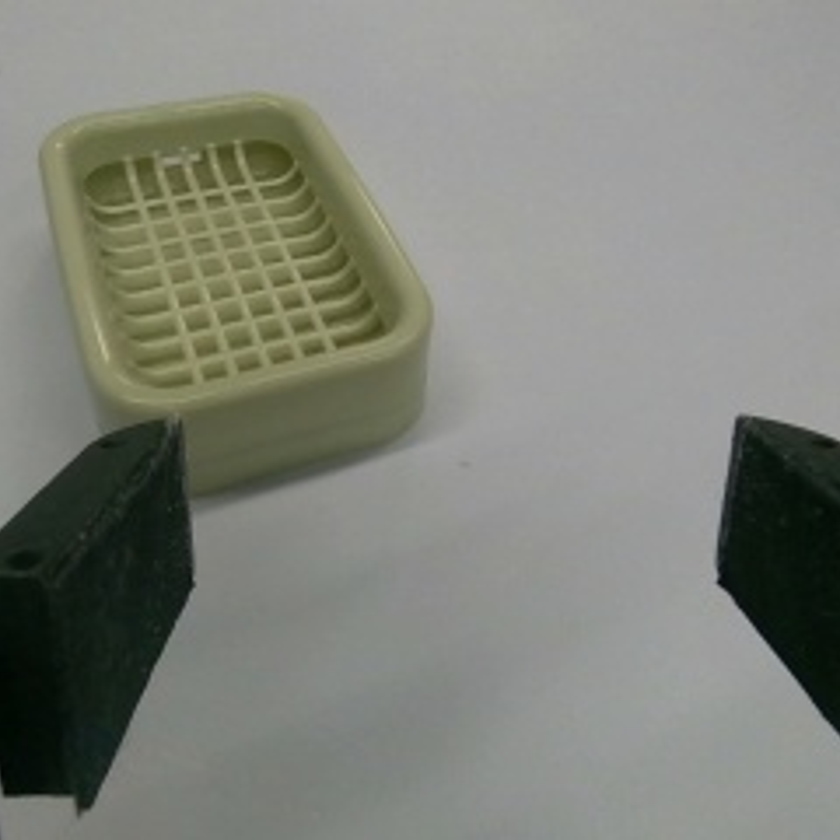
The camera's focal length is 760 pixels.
<question>Teleop here, how wide is the pale green soap dish so I can set the jaws in centimeters? Round it. Write numbers in words.</question>
<answer>eight centimetres</answer>
<question>How far from the camera would you say the pale green soap dish is in centimeters? Round it. Write numbers in words.</question>
<answer>twenty-one centimetres</answer>
